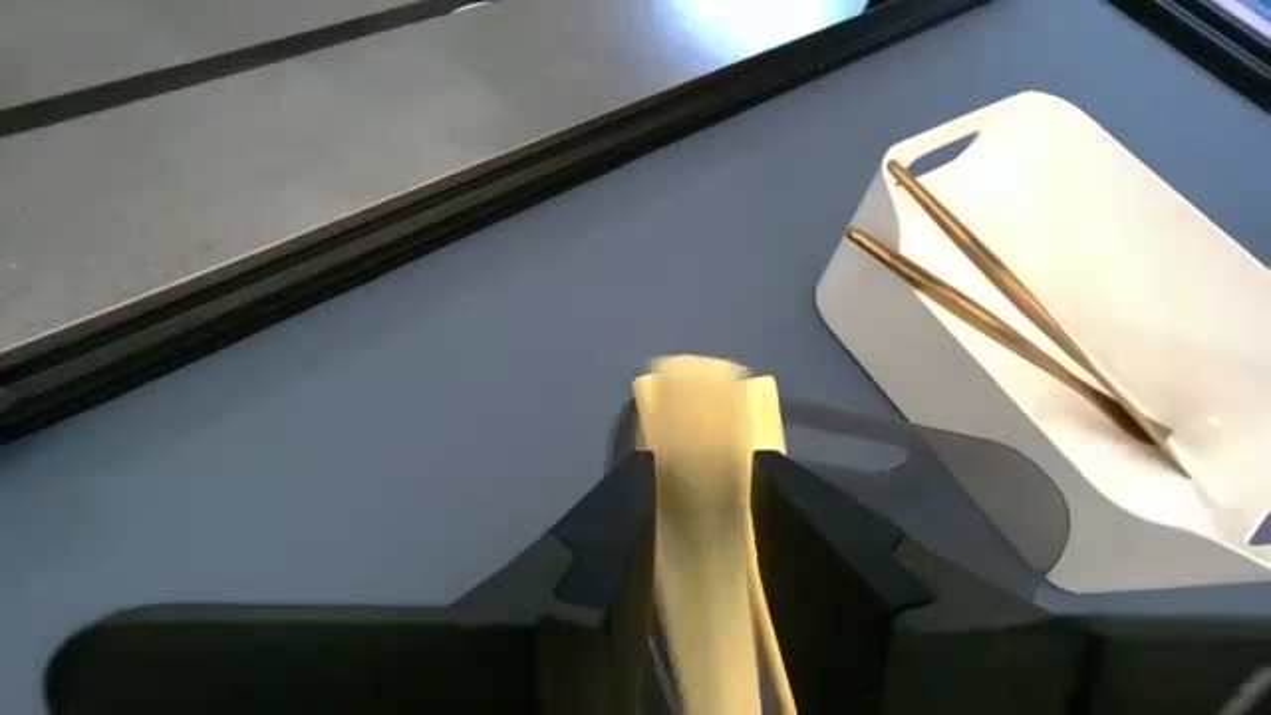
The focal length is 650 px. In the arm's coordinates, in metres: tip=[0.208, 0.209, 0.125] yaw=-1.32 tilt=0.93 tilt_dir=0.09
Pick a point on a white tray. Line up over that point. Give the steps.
White tray: pixel (1144, 279)
Going straight down, the gripper lands at: (699, 478)
Gap right in the image ~ 0.248 m
Gap up in the image ~ 0.152 m
Image right, in the arm's axes = (cos(yaw), sin(yaw)) = (cos(-1.32), sin(-1.32)) = (0.248, -0.969)
Image up, in the arm's axes = (-sin(yaw), cos(yaw)) = (0.969, 0.248)
Move = gap right * image right + gap up * image up = 0.248 * (0.248, -0.969) + 0.152 * (0.969, 0.248) = (0.209, -0.203) m
New position = tip + move = (0.208, 0.209) + (0.209, -0.203) = (0.417, 0.006) m
Distance to move = sqrt(0.209**2 + (-0.203)**2) = 0.291 m
Already lined up (within 0.02 m)? 0.291 >= 0.02, so no
